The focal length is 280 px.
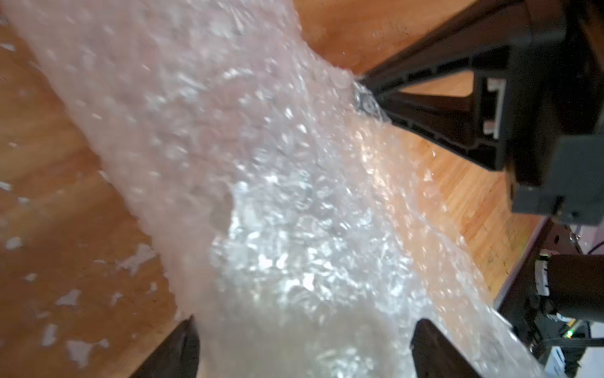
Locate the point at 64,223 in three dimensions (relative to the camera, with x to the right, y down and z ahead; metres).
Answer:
(-0.119, 0.016, 0.146)

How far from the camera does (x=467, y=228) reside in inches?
11.12

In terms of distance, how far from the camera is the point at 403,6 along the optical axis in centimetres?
30.6

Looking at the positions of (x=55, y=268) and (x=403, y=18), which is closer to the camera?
(x=55, y=268)

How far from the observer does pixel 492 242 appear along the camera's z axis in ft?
0.969

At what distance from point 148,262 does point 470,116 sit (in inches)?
7.34

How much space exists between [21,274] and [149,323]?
0.061m

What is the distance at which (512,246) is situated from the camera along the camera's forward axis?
0.310 m

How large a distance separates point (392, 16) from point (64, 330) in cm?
35.2

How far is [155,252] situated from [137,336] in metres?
0.039

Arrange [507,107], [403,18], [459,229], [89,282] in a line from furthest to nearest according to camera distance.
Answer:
[403,18] > [459,229] > [89,282] > [507,107]

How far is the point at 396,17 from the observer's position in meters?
0.296

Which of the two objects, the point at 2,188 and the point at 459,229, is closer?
the point at 2,188

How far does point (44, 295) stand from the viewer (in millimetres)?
139

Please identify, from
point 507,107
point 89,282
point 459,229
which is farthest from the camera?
point 459,229

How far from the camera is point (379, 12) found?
0.936ft

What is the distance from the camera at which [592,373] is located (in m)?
0.333

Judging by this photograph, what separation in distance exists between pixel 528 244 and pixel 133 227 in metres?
0.392

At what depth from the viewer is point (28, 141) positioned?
0.145 metres

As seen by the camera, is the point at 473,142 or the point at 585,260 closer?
the point at 473,142

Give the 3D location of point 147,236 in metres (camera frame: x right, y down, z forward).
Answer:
(-0.086, 0.024, 0.160)

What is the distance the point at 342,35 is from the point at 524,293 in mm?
308

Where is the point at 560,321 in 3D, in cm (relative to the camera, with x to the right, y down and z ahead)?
(28.6, 13.6, 31.3)
